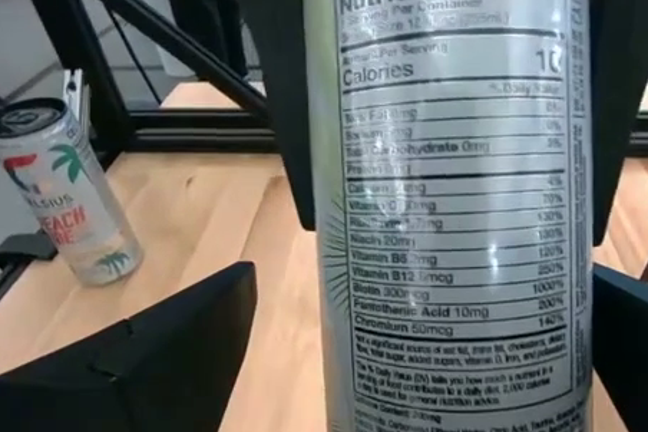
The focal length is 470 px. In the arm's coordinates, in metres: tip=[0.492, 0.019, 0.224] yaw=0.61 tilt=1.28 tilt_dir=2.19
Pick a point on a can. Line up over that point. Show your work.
Can: pixel (456, 195)
Spot straight below the gripper: (417, 277)
Error right in the image ≈ 0.004 m
Error up in the image ≈ -0.015 m (measured in the arm's xy plane; from this camera angle, the point appears above the landing spot)
Image right, in the arm's axes = (cos(yaw), sin(yaw)) = (cos(0.61), sin(0.61)) = (0.820, 0.573)
Image up, in the arm's axes = (-sin(yaw), cos(yaw)) = (-0.573, 0.820)
Move = error right × image right + error up × image up = 0.004 × (0.820, 0.573) + (-0.015) × (-0.573, 0.820) = (0.012, -0.010) m
Goal = tip + move = (0.492, 0.019) + (0.012, -0.010) = (0.504, 0.009) m
Distance to move = √(0.012² + (-0.010)²) = 0.016 m
Already lined up (within 0.02 m)? 0.016 < 0.02, so yes
